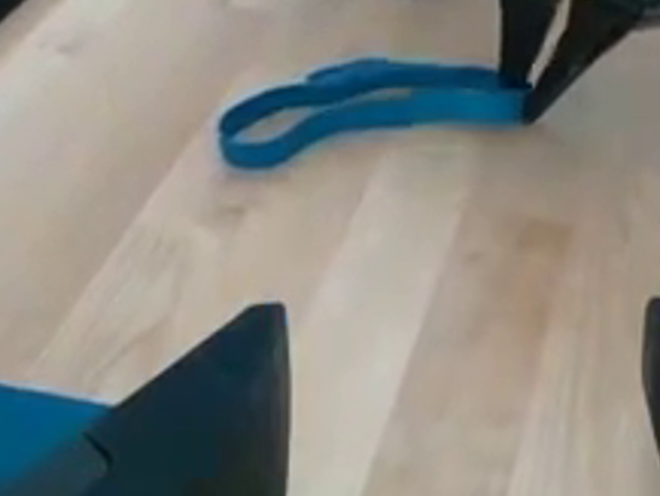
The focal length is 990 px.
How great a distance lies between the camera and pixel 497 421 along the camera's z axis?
0.356 m

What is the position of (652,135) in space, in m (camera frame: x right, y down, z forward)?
(0.153, -0.053, 0.458)

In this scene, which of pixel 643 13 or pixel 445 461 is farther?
pixel 643 13

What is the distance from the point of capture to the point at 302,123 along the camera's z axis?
46.7cm

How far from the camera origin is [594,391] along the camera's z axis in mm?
362

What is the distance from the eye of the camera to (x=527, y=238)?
417 millimetres

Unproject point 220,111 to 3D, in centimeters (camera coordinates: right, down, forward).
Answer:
(-5.4, -6.9, 49.3)

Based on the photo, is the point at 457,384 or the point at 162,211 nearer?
the point at 457,384

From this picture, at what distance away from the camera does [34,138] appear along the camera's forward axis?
48.7 centimetres

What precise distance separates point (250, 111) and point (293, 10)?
0.101 m

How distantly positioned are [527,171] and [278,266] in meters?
0.123

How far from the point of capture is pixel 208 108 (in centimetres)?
49.6

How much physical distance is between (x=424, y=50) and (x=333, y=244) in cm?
14.9

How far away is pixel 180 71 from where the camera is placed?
51.9cm

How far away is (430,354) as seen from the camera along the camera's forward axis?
379 millimetres

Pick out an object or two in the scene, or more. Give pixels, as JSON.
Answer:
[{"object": "band", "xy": [360, 108]}]

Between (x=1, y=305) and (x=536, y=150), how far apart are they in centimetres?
24.5
